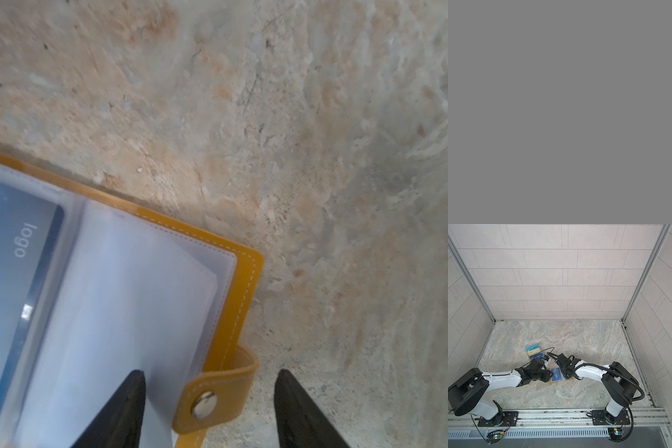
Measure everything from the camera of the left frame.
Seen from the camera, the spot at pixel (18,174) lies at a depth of 3.3 in.
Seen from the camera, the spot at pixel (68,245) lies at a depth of 3.5 in.
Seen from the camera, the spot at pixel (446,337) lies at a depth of 6.0 in.
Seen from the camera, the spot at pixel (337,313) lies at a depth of 5.2 in.
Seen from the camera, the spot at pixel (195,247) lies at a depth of 4.2 in.
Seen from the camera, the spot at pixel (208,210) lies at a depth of 4.4 in.
